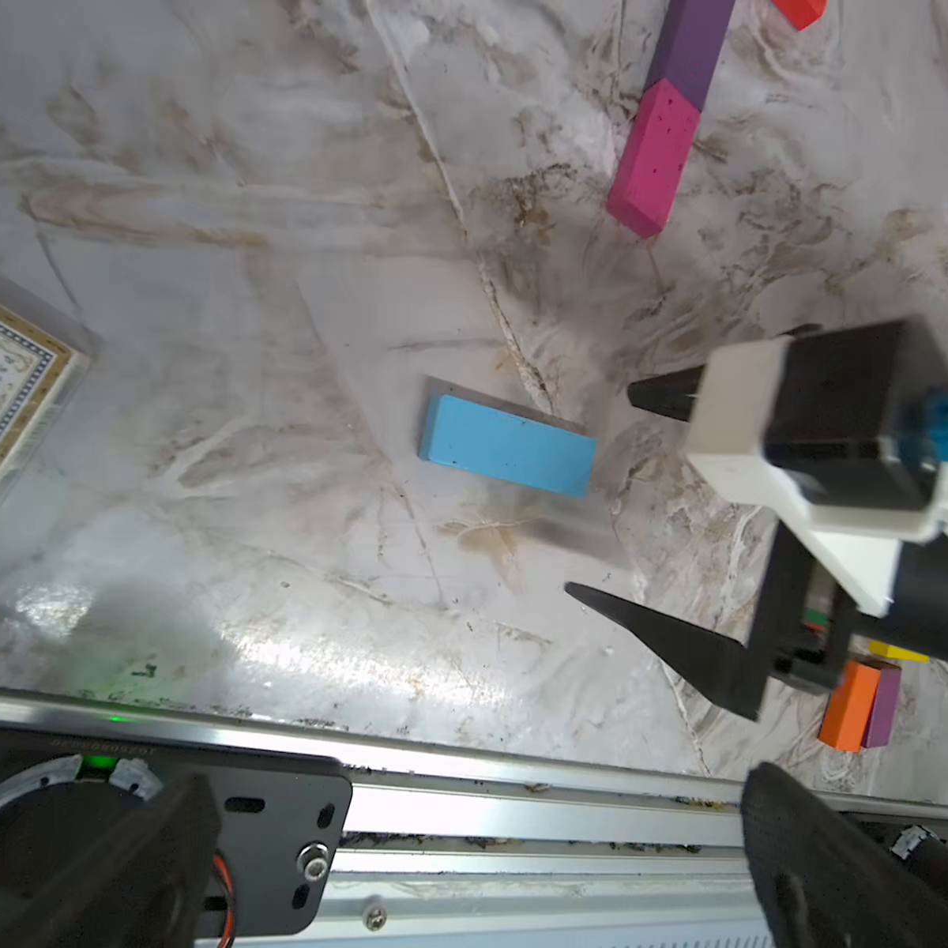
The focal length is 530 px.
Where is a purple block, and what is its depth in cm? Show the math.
Pixel: (690, 41)
Opposite edges: (659, 38), (719, 56)
Size in the image = √((719 − 659)² + (56 − 38)²) = 63 px
Physical size ≈ 3.3 cm
Distance from the camera = focal length × physical size / size in the image = 530 × 3.3 / 63 = 27.8 cm
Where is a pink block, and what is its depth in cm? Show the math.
Pixel: (659, 143)
Opposite edges: (625, 149), (683, 167)
Size in the image = √((683 − 625)² + (167 − 149)²) = 61 px
Physical size ≈ 3.1 cm
Distance from the camera = focal length × physical size / size in the image = 530 × 3.1 / 61 = 26.9 cm
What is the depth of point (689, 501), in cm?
31.6
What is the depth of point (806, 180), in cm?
33.0
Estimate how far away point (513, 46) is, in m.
0.241
